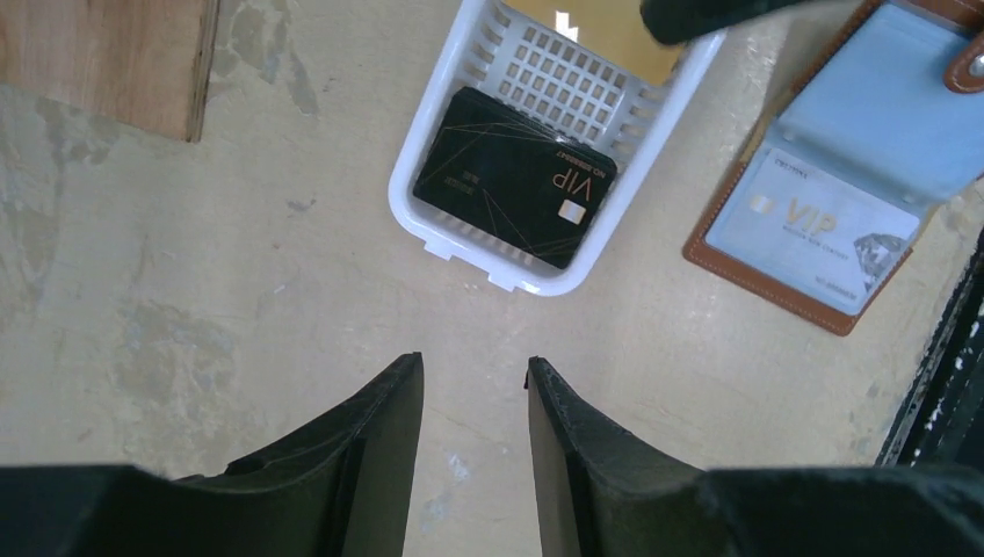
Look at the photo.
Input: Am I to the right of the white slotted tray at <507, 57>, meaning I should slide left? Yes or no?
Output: no
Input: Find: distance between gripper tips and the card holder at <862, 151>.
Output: The card holder is 22.6 cm away.
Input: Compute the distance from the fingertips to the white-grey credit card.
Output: Something like 20.7 cm.
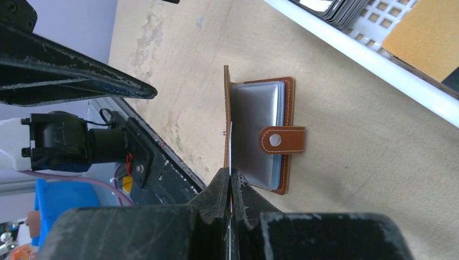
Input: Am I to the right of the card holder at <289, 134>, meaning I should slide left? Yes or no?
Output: no
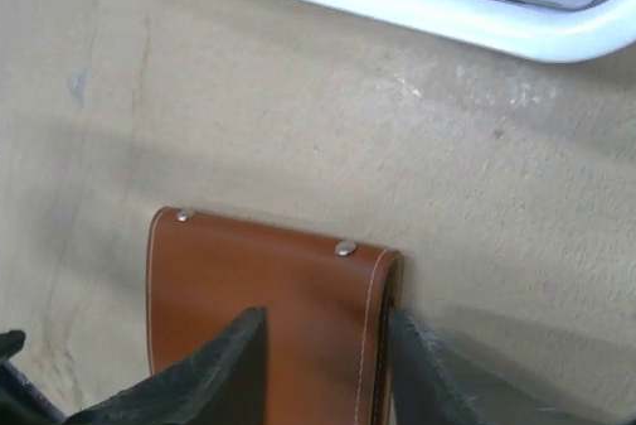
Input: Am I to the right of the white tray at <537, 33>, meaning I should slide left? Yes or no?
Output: no
